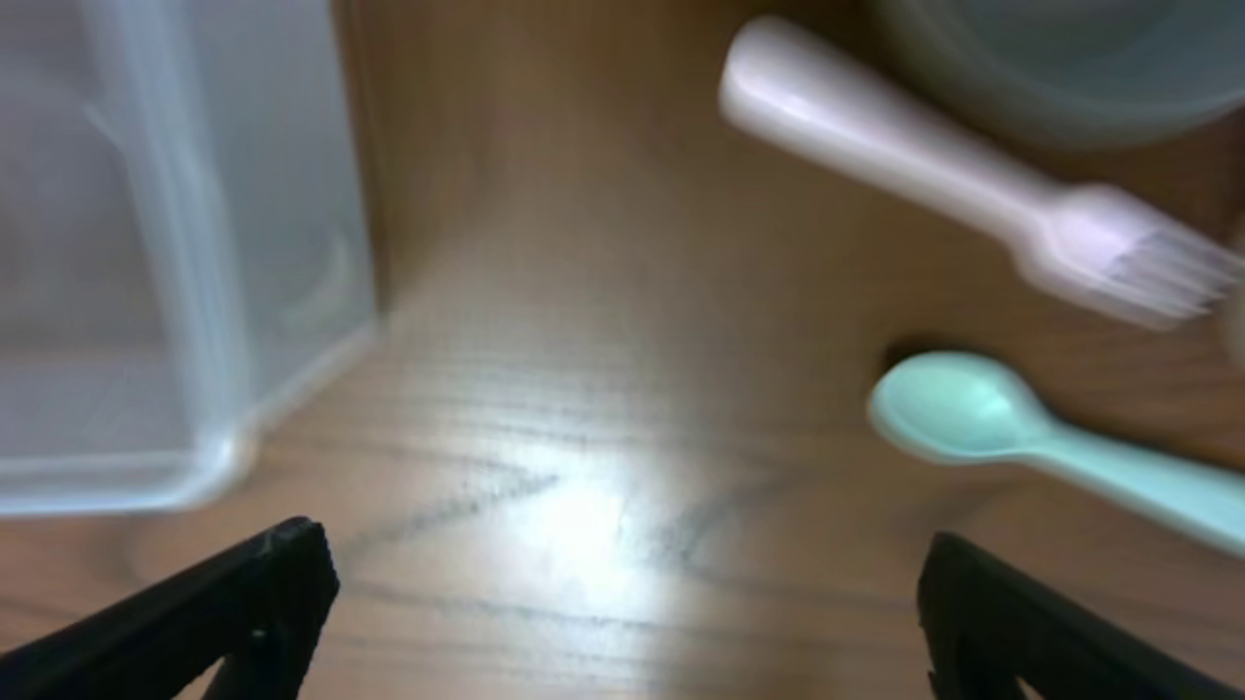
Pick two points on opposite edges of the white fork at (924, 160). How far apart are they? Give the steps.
Real size ≈ 17.0 cm
Opposite edges: (728, 61), (1207, 303)
Size in pixels = √((1207 − 728)² + (303 − 61)²) = 537 px
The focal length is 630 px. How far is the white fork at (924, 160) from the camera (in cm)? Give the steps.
Depth = focal length × real size ÷ size in pixels = 630 × 17.0 ÷ 537 = 19.9 cm
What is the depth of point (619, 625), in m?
0.25
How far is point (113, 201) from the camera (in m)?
0.22
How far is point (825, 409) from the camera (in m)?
0.22
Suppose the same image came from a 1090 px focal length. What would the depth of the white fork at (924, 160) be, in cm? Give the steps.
Depth = focal length × real size ÷ size in pixels = 1090 × 17.0 ÷ 537 = 34.5 cm
